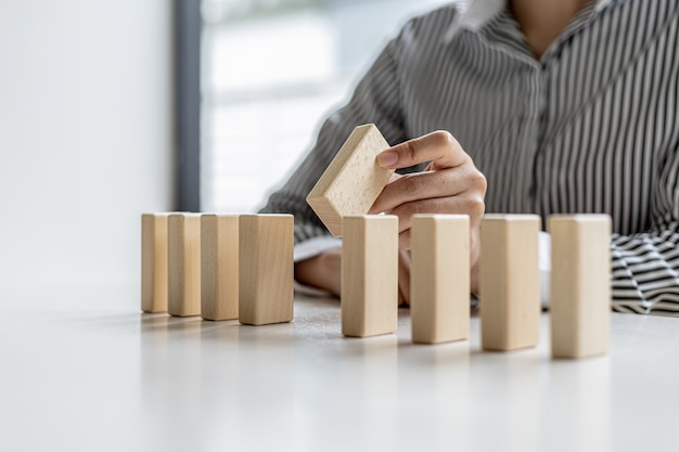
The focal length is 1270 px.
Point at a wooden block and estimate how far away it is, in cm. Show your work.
Position in the image: (580, 285)
Edge pixels: (579, 357), (581, 215)
Apparent size = sqrt((581 - 579)^2 + (357 - 215)^2) = 142 px
True size ≈ 5.5 cm
Depth = focal length * true size / apparent size = 1270 * 5.5 / 142 = 49.2 cm
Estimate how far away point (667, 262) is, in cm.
72.2
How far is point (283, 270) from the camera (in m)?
0.581
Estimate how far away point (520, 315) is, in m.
0.514
